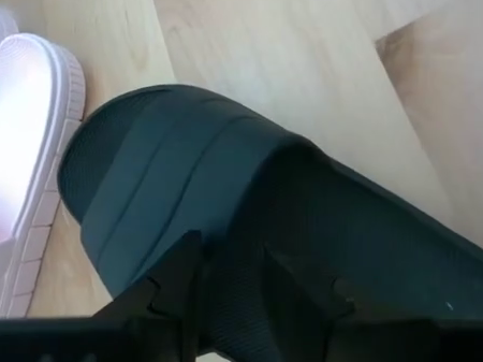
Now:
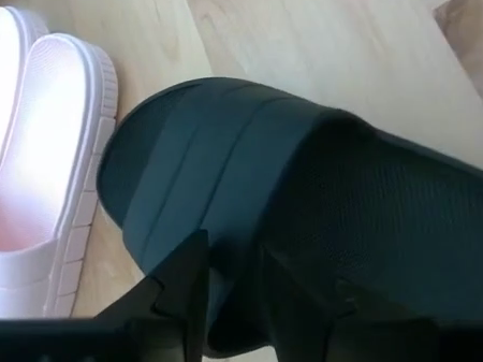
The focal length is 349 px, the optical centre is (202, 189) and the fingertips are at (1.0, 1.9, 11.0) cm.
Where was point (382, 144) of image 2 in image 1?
[335, 172]
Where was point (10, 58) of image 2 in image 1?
out of view
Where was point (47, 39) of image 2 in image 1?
[16, 38]
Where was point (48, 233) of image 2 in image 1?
[7, 232]
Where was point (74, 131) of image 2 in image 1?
[38, 132]
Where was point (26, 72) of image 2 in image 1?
out of view
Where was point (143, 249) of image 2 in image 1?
[101, 251]
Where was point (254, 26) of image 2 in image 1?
[218, 41]
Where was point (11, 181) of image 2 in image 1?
out of view
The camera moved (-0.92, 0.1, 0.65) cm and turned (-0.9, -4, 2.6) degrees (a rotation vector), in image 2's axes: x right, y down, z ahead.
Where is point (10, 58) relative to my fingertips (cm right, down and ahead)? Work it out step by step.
Same point in image 1: out of view, so can't triangulate
Depth ≈ 25.1 cm
Right of the camera ≈ -14.0 cm
Down from the camera ≈ -9.5 cm
From the fingertips = (right, down, depth) − fingertips = (-14.0, -9.5, 25.1) − (1.0, 1.9, 11.0) = (-15.0, -11.4, 14.1) cm
Would closing now pinch that exact spot? no
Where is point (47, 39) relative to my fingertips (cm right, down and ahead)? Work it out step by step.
Same point in image 1: (16, 38)
Lens distortion: small
With the camera's turn undone = (16, 38) rotated by (0.9, 4, -2.6) degrees = (39, 45)
Parallax in x = 39 − 47 = -8 px, too small to triangulate
Depth ≈ 22.5 cm
Right of the camera ≈ -10.1 cm
Down from the camera ≈ -9.8 cm
From the fingertips = (right, down, depth) − fingertips = (-10.1, -9.8, 22.5) − (1.0, 1.9, 11.0) = (-11.1, -11.7, 11.5) cm
Would closing now pinch that exact spot? no
